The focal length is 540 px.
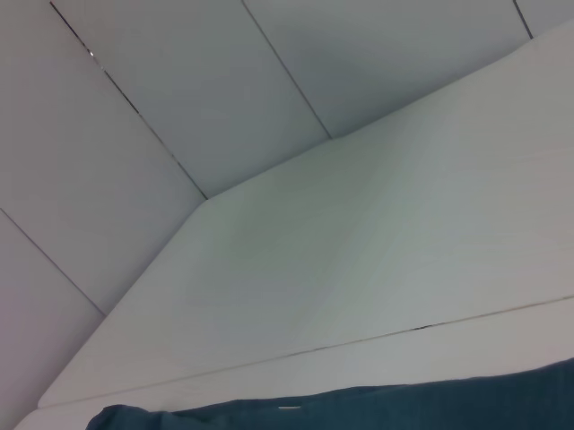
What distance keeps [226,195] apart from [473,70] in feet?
1.955

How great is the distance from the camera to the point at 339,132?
3.516 ft

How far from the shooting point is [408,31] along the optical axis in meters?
0.908

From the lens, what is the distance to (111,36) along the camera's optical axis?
45.96 inches

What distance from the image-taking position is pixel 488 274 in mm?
464

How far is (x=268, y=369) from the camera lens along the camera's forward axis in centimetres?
54.7

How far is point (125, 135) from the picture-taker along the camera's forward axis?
1.226 metres

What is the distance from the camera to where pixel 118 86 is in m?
1.240

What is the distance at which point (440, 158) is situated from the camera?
70.8 centimetres

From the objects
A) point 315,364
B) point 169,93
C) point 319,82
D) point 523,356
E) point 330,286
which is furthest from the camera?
point 169,93

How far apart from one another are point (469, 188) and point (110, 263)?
0.770 metres

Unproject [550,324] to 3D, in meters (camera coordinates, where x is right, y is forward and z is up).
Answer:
(0.180, 0.382, -0.075)

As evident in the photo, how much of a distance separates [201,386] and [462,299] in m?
0.306

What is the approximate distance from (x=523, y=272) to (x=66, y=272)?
0.855 m

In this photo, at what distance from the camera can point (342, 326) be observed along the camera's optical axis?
20.88 inches

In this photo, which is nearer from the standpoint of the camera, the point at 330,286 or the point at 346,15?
the point at 330,286

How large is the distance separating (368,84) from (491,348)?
684 mm

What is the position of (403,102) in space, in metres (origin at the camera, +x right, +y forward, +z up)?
(0.200, 0.980, 0.207)

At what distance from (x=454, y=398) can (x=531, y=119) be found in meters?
0.402

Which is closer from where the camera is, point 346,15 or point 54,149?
point 346,15

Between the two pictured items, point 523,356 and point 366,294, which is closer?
point 523,356

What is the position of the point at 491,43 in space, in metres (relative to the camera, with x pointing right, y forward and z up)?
(0.315, 0.869, 0.277)

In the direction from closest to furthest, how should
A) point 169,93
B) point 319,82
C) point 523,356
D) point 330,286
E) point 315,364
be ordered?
point 523,356 < point 315,364 < point 330,286 < point 319,82 < point 169,93
